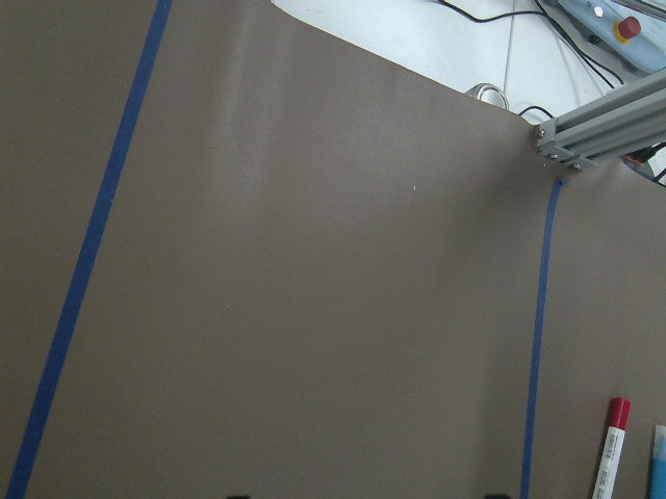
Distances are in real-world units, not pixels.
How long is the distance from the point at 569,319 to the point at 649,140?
0.184 metres

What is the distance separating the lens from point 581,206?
51.3cm

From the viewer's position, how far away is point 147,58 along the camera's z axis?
1.158 feet

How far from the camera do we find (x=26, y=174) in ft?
1.028

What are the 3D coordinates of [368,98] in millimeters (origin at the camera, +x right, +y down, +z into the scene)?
(32, -135, 425)

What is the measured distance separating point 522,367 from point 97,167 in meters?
0.400

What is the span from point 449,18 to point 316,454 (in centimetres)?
54.1

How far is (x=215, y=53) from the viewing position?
374 mm

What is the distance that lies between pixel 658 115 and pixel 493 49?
291 millimetres

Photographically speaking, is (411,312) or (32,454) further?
(411,312)

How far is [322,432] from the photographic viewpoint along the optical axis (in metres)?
0.371

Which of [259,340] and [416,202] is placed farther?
[416,202]

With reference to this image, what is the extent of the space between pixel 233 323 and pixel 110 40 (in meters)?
0.222

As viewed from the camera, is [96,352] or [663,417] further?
[663,417]

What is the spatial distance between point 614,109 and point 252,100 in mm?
314

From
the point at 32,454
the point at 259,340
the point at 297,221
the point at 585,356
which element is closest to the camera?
the point at 32,454

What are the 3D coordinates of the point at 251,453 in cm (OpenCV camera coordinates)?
(-5.9, 14.6, 34.8)

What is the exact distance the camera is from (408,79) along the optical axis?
0.444 m

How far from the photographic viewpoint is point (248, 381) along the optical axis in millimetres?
354

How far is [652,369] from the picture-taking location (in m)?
0.529

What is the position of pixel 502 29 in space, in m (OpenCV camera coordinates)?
(0.228, -0.299, 0.649)

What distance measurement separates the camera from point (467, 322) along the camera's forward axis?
17.23 inches

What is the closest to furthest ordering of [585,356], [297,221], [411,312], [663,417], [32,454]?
[32,454] → [297,221] → [411,312] → [585,356] → [663,417]
